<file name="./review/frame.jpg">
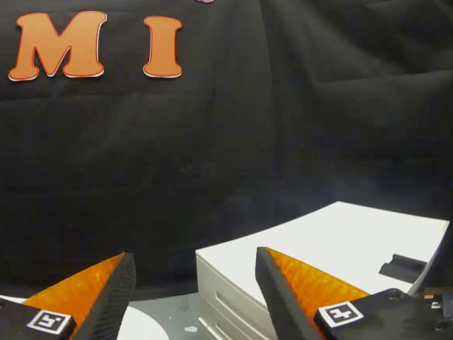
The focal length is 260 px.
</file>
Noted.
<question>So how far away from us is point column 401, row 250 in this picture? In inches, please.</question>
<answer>~17.3 in.</answer>
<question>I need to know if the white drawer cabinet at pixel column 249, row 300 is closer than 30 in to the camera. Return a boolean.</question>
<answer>True</answer>
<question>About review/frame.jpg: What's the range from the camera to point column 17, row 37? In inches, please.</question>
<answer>~25.0 in.</answer>
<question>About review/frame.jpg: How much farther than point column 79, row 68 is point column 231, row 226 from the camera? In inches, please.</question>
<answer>~20.0 in.</answer>
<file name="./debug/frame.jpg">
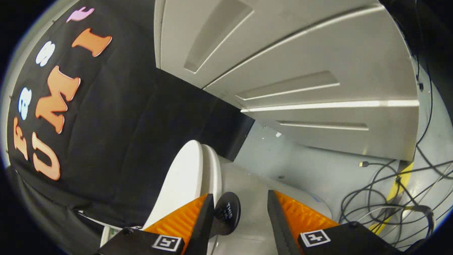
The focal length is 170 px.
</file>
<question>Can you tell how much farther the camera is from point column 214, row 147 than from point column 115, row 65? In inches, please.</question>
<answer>~18.7 in.</answer>
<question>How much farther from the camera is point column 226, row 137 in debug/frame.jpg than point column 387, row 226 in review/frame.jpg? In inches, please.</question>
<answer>28.4 in.</answer>
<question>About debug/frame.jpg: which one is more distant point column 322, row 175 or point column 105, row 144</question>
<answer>Point column 105, row 144.</answer>
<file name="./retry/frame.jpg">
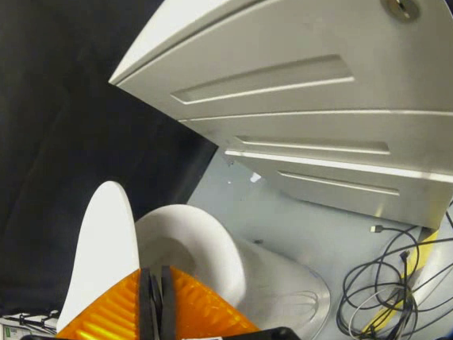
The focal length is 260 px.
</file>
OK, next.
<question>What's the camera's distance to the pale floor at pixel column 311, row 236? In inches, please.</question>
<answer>~27.7 in.</answer>
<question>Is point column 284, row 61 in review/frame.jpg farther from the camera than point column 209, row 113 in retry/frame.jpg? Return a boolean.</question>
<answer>True</answer>
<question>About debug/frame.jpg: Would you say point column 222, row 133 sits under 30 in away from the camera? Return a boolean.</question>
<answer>False</answer>
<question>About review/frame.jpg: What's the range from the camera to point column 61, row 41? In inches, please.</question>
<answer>~29.5 in.</answer>
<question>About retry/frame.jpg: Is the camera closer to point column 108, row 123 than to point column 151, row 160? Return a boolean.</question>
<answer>True</answer>
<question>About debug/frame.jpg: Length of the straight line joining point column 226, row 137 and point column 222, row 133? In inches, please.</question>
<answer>~2.5 in.</answer>
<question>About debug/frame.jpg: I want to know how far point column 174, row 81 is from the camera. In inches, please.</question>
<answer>~38.7 in.</answer>
